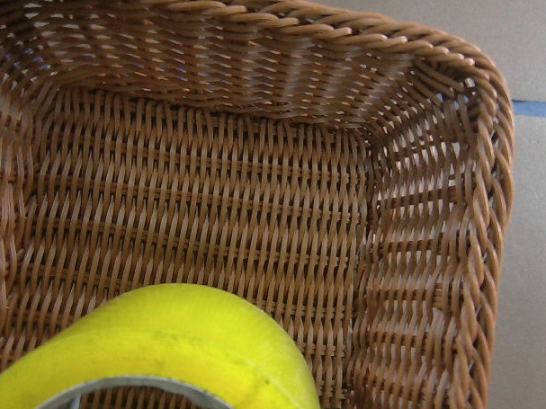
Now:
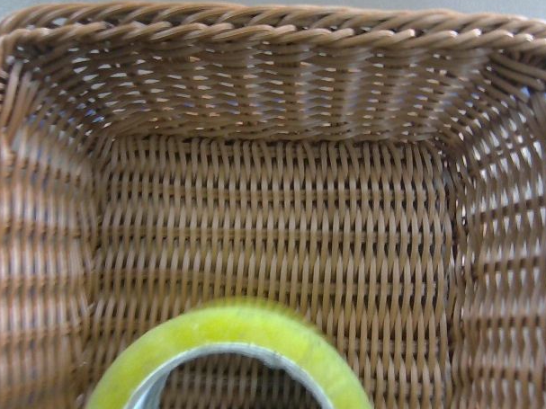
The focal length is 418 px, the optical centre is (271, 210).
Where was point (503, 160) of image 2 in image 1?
[415, 154]
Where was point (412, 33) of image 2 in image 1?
[349, 31]
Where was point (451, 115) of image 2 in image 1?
[378, 109]
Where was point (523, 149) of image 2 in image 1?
[432, 147]
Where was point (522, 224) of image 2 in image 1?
[423, 211]
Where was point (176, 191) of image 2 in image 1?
[118, 147]
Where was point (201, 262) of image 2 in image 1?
[136, 218]
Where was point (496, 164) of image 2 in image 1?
[409, 158]
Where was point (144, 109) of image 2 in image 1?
[93, 63]
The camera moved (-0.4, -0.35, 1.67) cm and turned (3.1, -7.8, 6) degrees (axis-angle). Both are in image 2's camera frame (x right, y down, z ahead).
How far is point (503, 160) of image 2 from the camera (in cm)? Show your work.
In image 1: (415, 154)
Lens distortion: small
Corrected for the turn = (415, 154) rotated by (-3.1, 7.8, -6) degrees = (475, 156)
Shift in x = 475 - 503 = -28 px
Pixels from centre = 475 - 271 = 204 px
Depth = (focal length × move right - pixels from centre × move ahead) / shift = (418 × (-0.4) - 204 × 1.67) / (-28) = (-167.2 - 340.68) / (-28) = -507.88 / (-28) = 18.1 cm
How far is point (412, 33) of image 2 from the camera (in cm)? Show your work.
In image 1: (349, 31)
Lens distortion: small
Corrected for the turn = (349, 31) rotated by (-3.1, 7.8, -6) degrees = (389, 42)
Shift in x = 389 - 412 = -23 px
Pixels from centre = 389 - 271 = 118 px
Depth = (focal length × move right - pixels from centre × move ahead) / shift = (418 × (-0.4) - 118 × 1.67) / (-23) = (-167.2 - 197.06) / (-23) = -364.26 / (-23) = 15.8 cm
